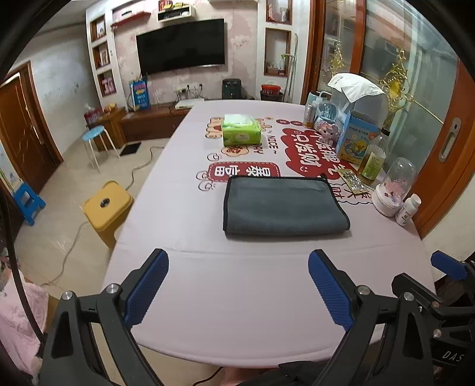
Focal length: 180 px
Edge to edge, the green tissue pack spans 13.7 centimetres.
